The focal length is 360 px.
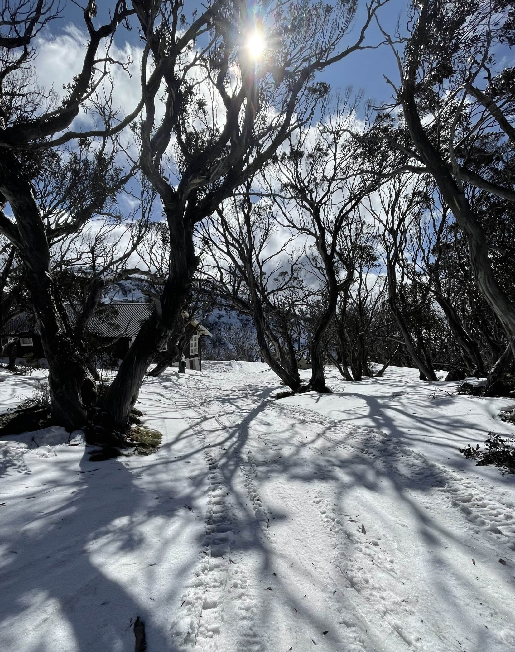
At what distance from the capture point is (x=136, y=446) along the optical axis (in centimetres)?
483

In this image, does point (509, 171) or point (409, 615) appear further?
point (509, 171)

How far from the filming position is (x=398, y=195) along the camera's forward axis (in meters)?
14.4

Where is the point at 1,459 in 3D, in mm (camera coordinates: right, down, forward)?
(-2738, 1433, 3596)

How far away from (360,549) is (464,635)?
79cm

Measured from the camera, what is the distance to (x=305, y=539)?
8.65ft

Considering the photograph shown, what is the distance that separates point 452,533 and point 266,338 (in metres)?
9.53

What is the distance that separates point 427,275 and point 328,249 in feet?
17.5

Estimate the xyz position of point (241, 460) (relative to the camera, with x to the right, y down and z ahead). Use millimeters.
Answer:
(-210, 1736, 4455)

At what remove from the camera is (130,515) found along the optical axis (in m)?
2.88

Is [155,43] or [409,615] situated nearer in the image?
[409,615]

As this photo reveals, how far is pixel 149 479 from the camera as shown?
3753 mm

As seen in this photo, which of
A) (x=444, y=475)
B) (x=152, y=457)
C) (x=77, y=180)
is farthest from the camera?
(x=77, y=180)

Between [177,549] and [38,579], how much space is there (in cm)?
86

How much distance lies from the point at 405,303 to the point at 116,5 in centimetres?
1433

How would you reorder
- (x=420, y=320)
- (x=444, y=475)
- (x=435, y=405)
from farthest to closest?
(x=420, y=320) > (x=435, y=405) > (x=444, y=475)

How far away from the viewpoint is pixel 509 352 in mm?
7513

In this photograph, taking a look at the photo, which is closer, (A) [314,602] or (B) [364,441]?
(A) [314,602]

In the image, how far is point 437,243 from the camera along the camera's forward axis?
14.9 meters

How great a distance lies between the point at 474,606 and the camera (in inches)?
77.1

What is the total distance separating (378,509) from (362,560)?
763mm

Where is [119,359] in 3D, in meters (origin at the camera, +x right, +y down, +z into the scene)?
(-8.54, 2.12, 21.47)

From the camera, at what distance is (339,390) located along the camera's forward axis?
10.5 m
